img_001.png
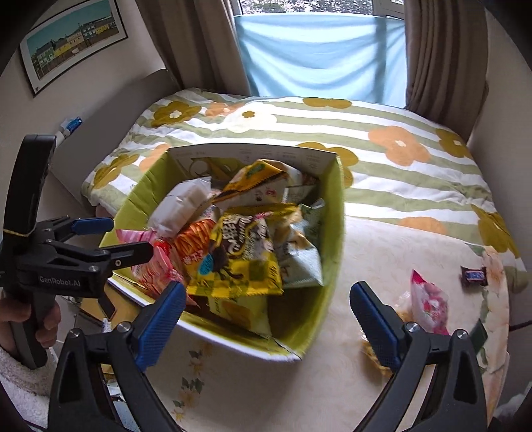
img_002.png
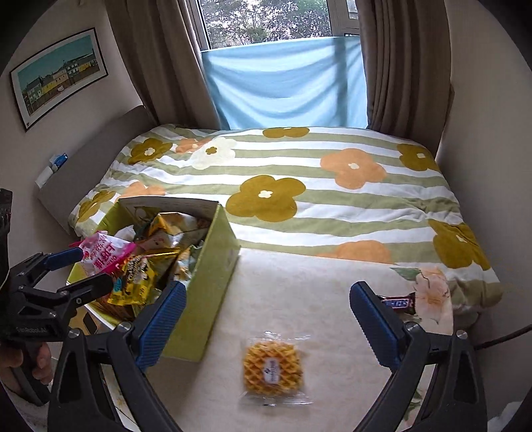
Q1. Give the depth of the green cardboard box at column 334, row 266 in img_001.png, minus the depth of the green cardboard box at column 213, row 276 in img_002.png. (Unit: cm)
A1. -11.9cm

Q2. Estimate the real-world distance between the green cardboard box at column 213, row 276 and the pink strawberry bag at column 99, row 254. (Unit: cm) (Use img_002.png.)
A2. ~20.2cm

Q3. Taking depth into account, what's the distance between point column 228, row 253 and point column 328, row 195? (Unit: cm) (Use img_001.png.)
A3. ~13.8cm

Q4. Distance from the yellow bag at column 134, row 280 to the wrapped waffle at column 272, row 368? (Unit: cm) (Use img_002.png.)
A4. ~21.7cm

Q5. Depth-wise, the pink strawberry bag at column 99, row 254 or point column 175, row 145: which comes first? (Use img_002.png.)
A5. the pink strawberry bag at column 99, row 254

